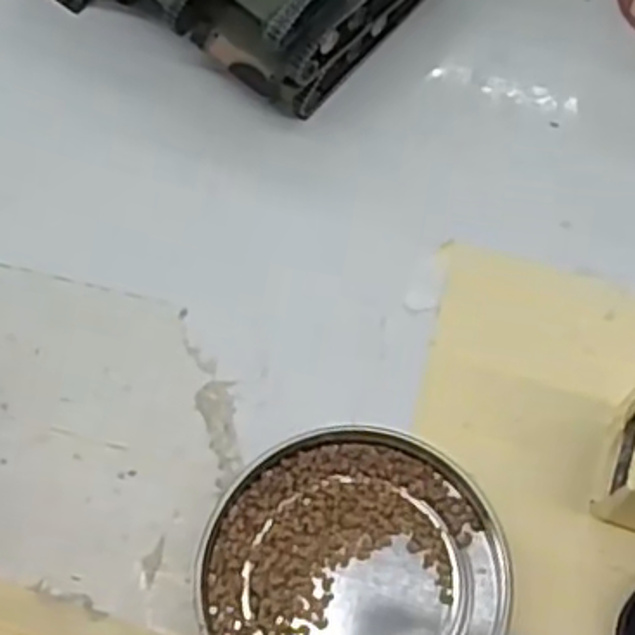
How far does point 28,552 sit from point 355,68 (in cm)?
18.5

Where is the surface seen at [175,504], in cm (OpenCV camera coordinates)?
(-3.9, 5.2, 27.0)

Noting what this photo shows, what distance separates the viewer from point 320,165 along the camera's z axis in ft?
1.037

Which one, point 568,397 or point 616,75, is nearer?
point 568,397

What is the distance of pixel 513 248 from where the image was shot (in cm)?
30.2

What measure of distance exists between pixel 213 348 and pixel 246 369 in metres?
0.012

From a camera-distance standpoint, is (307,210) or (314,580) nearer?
(314,580)

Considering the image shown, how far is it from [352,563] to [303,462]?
3.0 cm

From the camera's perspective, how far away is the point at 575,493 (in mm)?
268

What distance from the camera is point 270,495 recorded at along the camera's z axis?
26.7 cm

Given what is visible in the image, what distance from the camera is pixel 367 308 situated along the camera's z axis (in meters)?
0.293

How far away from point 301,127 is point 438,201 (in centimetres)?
5.2

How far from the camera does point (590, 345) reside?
0.945ft

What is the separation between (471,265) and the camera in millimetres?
299

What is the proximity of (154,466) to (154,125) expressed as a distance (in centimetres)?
11.7

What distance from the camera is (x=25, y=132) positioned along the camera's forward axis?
327mm

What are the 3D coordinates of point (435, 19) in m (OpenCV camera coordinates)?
(0.041, -0.104, 0.339)

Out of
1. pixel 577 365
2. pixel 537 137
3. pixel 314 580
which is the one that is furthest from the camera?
pixel 537 137

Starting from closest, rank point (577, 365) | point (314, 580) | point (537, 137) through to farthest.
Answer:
point (314, 580), point (577, 365), point (537, 137)

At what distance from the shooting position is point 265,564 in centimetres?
26.0

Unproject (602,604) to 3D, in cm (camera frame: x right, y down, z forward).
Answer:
(7.5, 7.5, 25.4)

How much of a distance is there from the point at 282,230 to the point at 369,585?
11.2 cm

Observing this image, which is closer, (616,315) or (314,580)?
(314,580)
